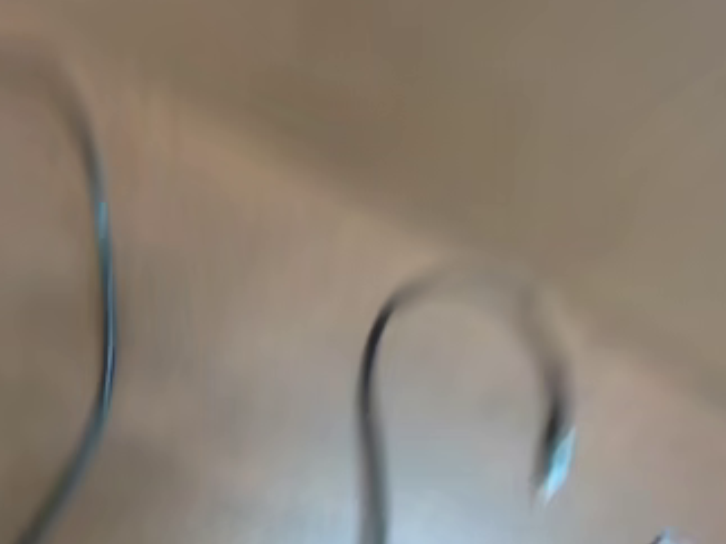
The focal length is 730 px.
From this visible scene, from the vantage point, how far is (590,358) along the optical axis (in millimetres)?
444

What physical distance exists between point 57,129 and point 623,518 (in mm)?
387

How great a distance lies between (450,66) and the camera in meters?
0.325

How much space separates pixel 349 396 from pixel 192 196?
144 millimetres

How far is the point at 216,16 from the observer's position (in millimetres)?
364

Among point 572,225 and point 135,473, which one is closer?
point 135,473

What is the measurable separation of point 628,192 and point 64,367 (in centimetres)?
28.4

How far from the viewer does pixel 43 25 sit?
1.416 feet

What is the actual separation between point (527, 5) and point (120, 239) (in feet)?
0.778

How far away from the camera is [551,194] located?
0.360m

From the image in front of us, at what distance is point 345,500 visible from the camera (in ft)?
1.215

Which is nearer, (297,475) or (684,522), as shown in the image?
(297,475)

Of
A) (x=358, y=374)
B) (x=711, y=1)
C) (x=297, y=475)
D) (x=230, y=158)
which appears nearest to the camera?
(x=711, y=1)

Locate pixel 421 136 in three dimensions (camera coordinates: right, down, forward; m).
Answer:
(0.028, -0.066, 0.368)

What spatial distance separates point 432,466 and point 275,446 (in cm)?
8.6

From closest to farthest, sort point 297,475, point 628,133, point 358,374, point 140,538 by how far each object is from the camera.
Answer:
point 628,133 < point 140,538 < point 297,475 < point 358,374

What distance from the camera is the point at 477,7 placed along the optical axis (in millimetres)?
297

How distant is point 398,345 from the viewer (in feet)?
1.357

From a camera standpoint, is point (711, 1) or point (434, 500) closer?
point (711, 1)

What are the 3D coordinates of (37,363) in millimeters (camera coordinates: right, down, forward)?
(-163, 46, 356)

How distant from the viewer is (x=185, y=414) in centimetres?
36.6

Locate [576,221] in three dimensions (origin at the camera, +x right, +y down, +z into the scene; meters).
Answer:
(0.105, -0.024, 0.367)

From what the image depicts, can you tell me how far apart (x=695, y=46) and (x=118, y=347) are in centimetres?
29.0
